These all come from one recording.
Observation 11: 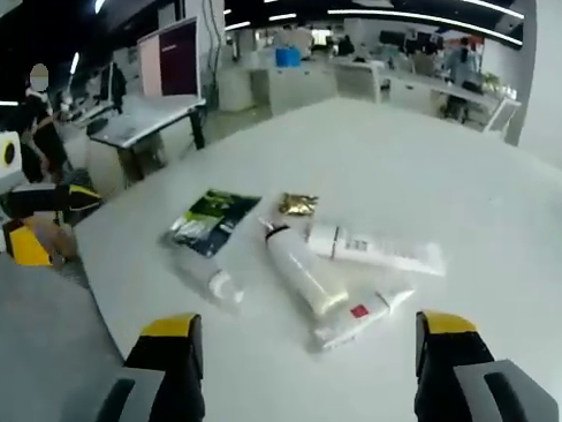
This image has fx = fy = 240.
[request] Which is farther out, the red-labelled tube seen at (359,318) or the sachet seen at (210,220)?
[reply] The sachet, I'd say.
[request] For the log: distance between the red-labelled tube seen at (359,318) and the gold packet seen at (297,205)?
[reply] Looks like 9.1 inches.
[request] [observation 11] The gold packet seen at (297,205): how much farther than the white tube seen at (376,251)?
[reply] It's 4.9 inches deeper.
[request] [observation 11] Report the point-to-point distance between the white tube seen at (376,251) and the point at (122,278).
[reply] I'd say 14.4 inches.
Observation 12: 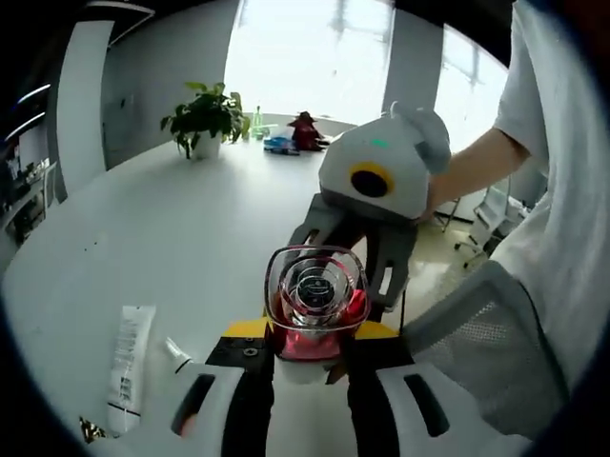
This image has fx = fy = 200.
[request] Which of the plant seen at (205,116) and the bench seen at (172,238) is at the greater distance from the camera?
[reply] It would be the plant.
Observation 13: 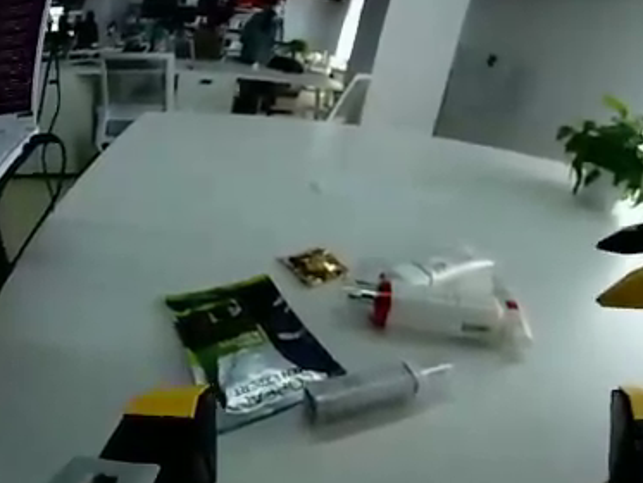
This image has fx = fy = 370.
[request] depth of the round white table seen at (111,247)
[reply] It's 15.9 inches away.
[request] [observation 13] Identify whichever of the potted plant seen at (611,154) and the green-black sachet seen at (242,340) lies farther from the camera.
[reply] Looks like the potted plant.
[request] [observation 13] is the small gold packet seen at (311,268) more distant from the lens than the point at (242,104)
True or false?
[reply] False.
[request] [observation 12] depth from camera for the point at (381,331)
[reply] Looks like 3.5 inches.
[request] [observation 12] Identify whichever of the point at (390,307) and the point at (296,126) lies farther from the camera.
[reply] Looks like the point at (296,126).
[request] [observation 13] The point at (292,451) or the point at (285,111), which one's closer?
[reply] Closer: the point at (292,451)
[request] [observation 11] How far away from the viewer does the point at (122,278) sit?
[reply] The point at (122,278) sits about 12.1 inches away.
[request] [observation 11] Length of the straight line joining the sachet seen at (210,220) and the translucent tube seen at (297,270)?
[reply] Looks like 7.7 inches.
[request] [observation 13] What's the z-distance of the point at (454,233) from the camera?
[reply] The point at (454,233) sits about 22.4 inches away.
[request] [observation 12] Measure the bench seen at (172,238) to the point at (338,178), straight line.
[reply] That's roughly 13.9 inches.
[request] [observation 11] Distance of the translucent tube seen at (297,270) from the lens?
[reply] Estimated at 10.3 inches.
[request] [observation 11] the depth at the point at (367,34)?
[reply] Looks like 164.4 inches.
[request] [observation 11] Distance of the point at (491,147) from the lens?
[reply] Somewhere near 24.0 inches.
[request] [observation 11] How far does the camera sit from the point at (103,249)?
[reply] Its depth is about 14.2 inches.
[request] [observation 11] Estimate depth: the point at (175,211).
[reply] Around 17.0 inches.
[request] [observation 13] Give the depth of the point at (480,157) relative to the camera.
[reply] It's 45.2 inches away.
